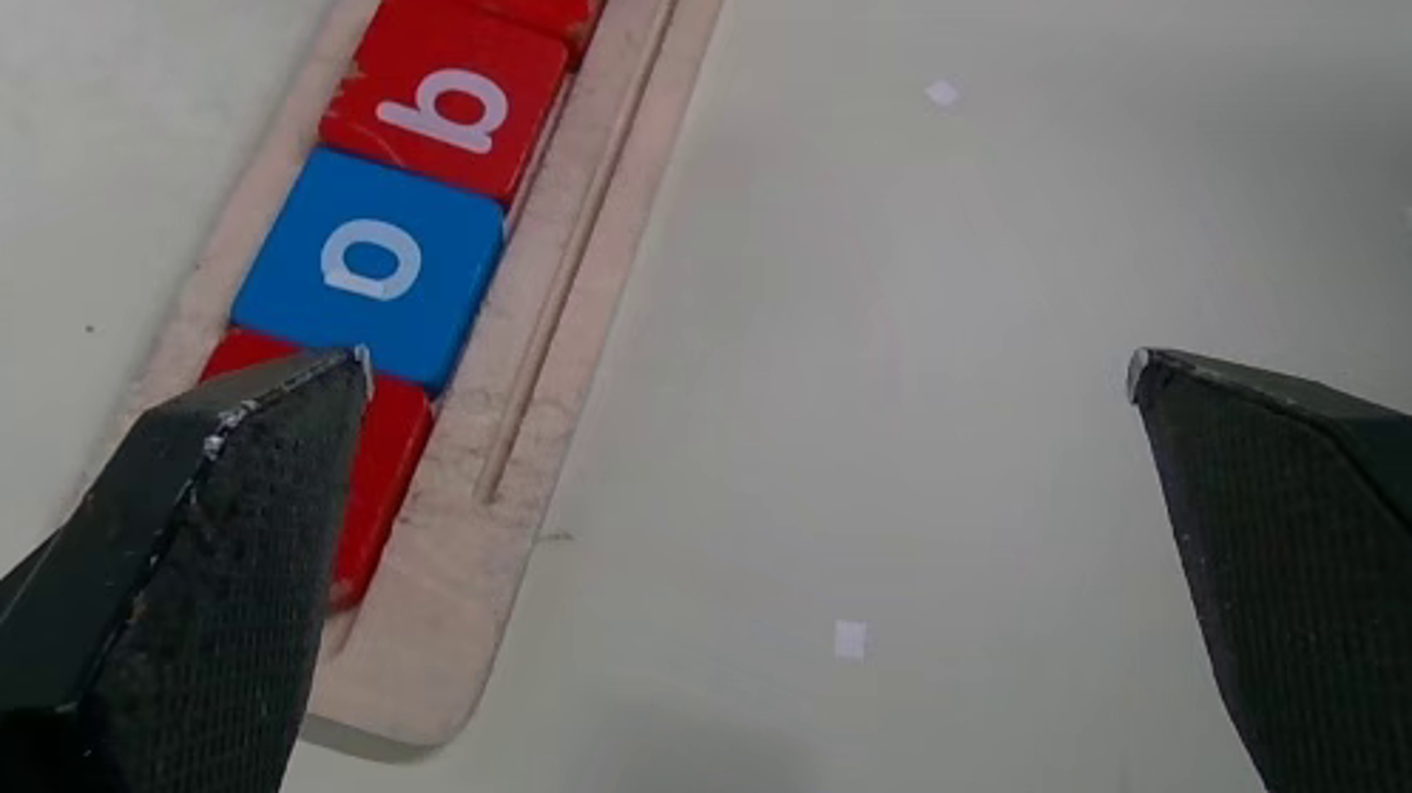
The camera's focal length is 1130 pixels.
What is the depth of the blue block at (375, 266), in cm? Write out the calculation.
Real span ≈ 3.1 cm
Edge pixels: (275, 231), (479, 302)
Span in pixels = √((479 − 275)² + (302 − 231)²) = 216 px
Depth = focal length × real span / span in pixels = 1130 × 3.1 / 216 = 16.2 cm
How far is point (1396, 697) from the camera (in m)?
0.066
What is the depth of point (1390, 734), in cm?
6.7
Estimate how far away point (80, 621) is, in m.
0.061
